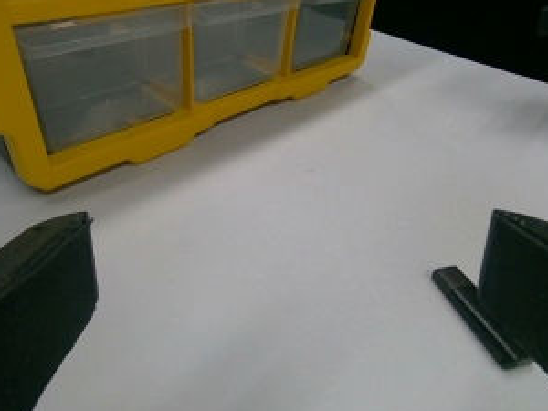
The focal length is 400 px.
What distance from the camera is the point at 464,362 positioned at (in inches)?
7.95

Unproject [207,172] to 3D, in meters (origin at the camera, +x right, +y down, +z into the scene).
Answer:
(-0.051, -0.025, 0.298)

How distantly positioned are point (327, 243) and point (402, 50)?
449mm

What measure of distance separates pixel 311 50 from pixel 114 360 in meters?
0.351

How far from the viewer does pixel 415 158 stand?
353 mm

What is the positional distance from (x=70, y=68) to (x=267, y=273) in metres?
0.172

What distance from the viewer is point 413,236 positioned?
0.891 ft

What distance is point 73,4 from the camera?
0.209 m

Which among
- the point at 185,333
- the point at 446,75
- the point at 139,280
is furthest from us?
the point at 446,75

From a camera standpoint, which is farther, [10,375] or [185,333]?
[185,333]

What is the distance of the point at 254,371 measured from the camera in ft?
0.598

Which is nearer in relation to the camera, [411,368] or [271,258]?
[411,368]

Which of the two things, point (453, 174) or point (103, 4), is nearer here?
point (103, 4)

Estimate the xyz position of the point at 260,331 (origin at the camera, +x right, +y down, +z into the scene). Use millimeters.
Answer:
(-7, 63, 200)

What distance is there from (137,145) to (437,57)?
474 millimetres

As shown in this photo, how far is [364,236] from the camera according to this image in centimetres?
26.5

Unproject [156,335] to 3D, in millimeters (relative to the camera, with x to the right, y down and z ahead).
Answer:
(-57, 63, 190)

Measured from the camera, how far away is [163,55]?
27.8 centimetres

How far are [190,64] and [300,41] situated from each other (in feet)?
0.469

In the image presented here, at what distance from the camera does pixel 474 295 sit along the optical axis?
0.745 ft

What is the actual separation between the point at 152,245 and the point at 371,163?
19.5cm

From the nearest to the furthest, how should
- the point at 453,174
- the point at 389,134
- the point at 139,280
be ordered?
the point at 139,280 < the point at 453,174 < the point at 389,134

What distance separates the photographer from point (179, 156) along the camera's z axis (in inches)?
12.25
